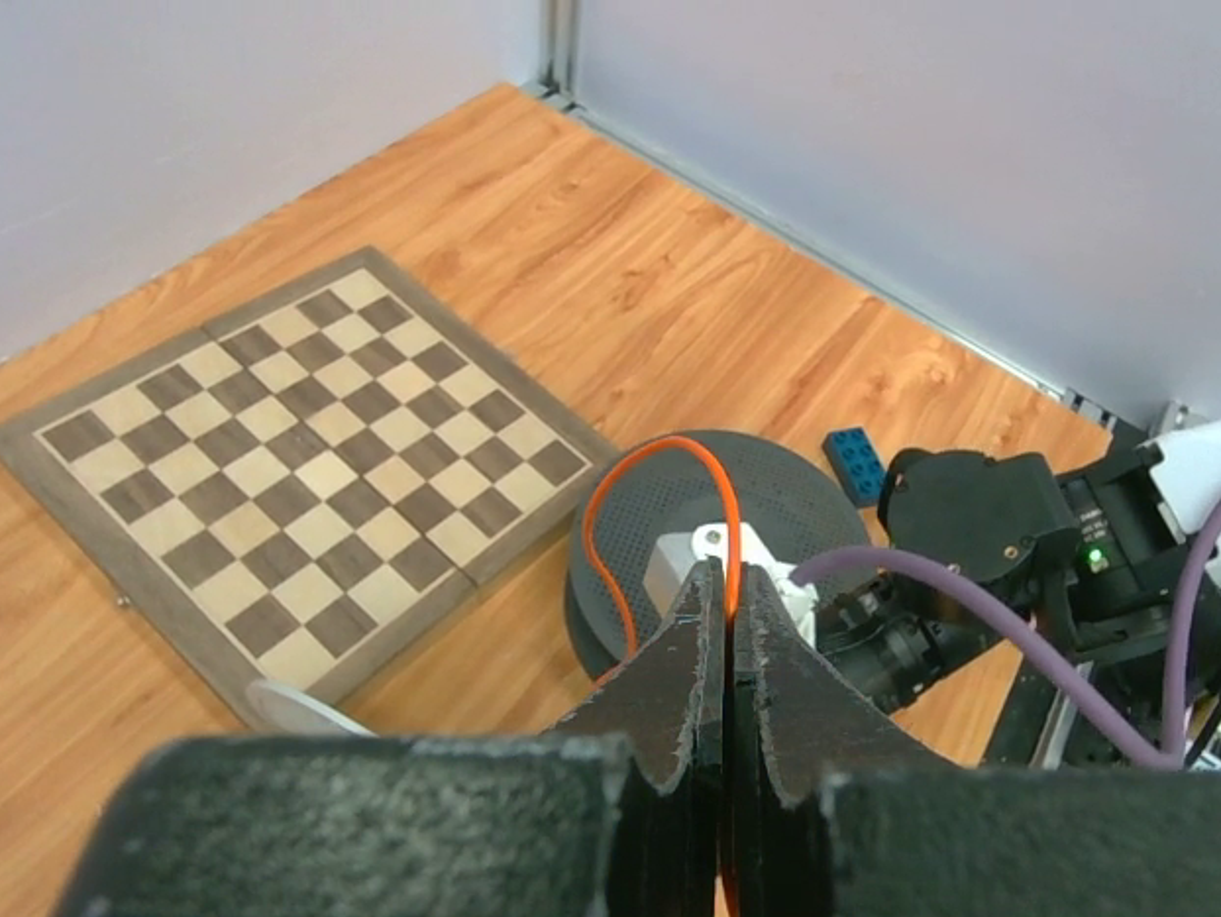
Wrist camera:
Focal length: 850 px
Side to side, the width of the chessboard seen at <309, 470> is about 286 mm.
